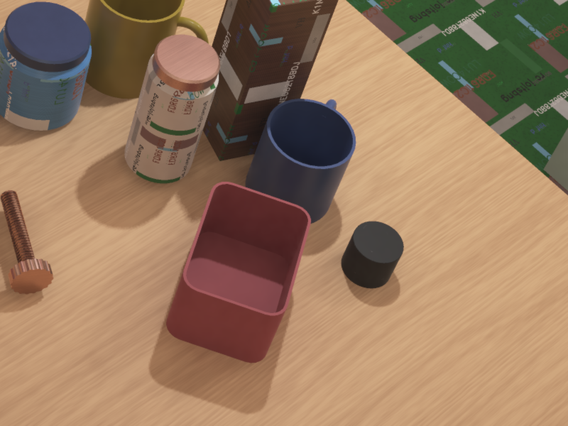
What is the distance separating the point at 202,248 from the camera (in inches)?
59.33

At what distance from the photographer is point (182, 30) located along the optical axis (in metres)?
1.688

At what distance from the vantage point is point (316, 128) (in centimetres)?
157.0

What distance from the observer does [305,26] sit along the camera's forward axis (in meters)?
1.469

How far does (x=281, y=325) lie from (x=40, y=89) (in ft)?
1.037

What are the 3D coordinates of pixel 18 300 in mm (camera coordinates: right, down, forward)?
(-237, 78, 1421)

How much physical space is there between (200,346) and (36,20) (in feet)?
1.137

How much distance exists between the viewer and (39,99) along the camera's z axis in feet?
4.949

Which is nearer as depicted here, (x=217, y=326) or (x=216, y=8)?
(x=217, y=326)

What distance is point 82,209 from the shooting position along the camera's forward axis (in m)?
1.504

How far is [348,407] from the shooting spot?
1440 millimetres

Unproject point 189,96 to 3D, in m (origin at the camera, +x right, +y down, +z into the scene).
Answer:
(-0.085, -0.106, 1.450)

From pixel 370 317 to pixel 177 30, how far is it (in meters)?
0.391

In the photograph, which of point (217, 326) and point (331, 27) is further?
point (331, 27)

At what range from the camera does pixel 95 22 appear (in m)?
1.549

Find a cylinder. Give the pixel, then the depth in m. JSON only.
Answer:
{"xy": [372, 254], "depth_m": 1.505}

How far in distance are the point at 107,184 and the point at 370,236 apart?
0.843 feet

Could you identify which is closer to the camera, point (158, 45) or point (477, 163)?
point (158, 45)
